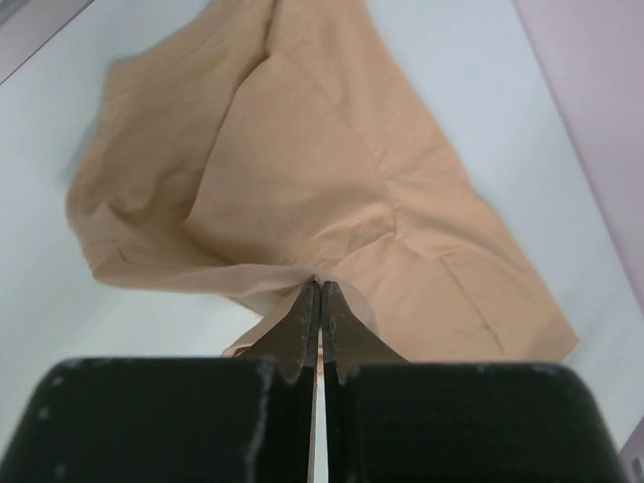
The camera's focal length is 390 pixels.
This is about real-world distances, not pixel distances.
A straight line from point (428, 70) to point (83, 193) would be 319 mm long.
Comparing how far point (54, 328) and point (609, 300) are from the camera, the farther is point (609, 300).
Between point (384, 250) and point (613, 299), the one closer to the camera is point (384, 250).
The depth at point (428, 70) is 382 mm.
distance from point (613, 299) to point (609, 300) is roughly 12 mm
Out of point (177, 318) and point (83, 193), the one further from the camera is point (177, 318).
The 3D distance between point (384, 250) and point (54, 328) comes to 288 mm.
